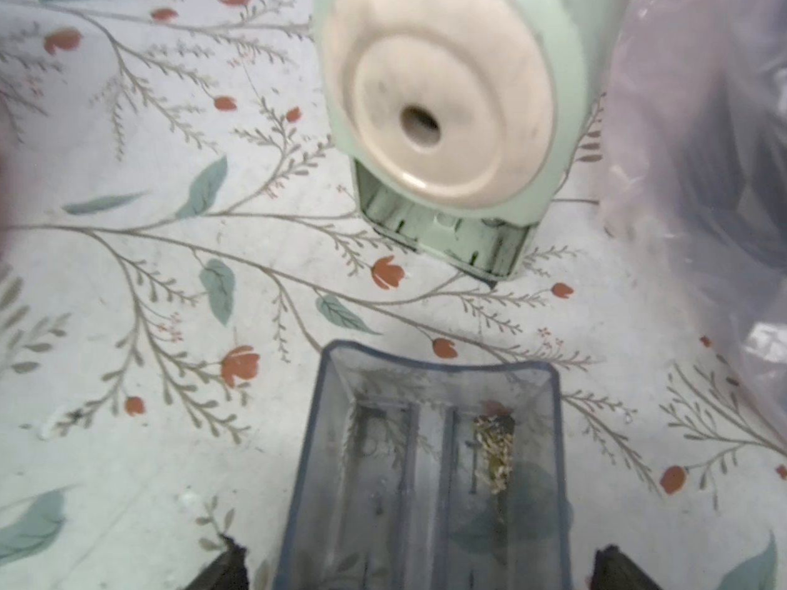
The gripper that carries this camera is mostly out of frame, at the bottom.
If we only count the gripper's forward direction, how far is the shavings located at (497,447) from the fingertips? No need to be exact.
About 3 cm, forward only.
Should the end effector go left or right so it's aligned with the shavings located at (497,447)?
Right for the shavings located at (497,447).
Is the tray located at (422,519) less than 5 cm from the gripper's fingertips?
yes
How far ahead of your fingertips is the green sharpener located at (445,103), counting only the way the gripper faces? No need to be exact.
About 2 cm along the axis.
